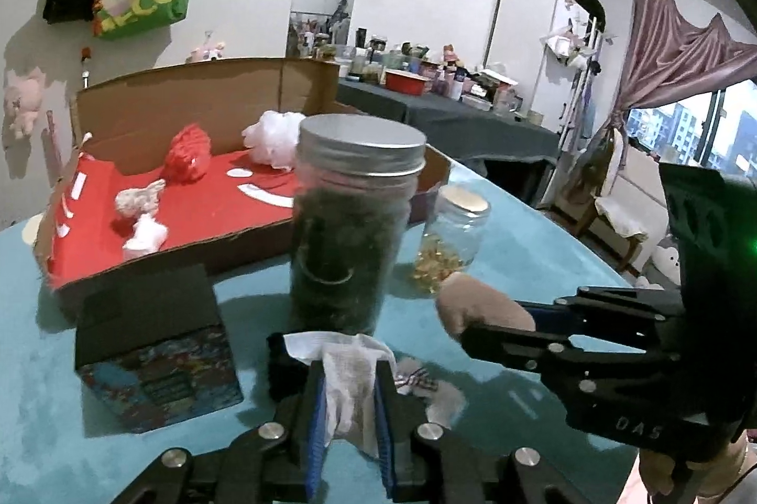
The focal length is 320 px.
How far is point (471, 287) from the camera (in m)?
0.156
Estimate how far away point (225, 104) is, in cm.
35.6
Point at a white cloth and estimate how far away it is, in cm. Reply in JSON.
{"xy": [348, 387], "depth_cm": 11.3}
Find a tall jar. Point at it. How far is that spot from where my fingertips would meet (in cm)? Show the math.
Where the fingertips would meet: at (348, 373), depth ≈ 13.1 cm
Tall jar: at (348, 220), depth ≈ 13.3 cm
Forward = object depth - fingertip depth = 13.3 - 13.1 = 0.2 cm
Right of the fingertips ≈ 0.0 cm
Down from the fingertips ≈ -6.4 cm
Distance = sqrt(forward^2 + right^2 + down^2) = sqrt(0.2^2 + 0.0^2 + (-6.4)^2) = 6.4 cm
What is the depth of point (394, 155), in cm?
11.5
